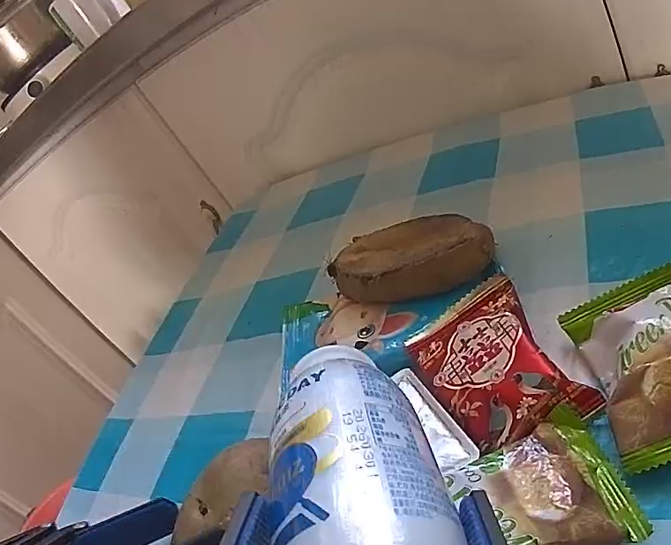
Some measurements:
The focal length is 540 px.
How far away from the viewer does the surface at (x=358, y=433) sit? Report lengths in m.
Roughly 0.113m.
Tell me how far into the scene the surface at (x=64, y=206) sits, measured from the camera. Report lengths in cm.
65.3cm or so.
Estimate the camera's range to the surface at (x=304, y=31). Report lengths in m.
The camera is 0.412m from the surface at (x=304, y=31).
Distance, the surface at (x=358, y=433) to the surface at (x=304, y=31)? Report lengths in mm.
Close to 379mm.
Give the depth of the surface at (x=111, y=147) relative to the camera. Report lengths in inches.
About 21.9in from the camera.
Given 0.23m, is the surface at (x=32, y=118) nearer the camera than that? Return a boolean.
False
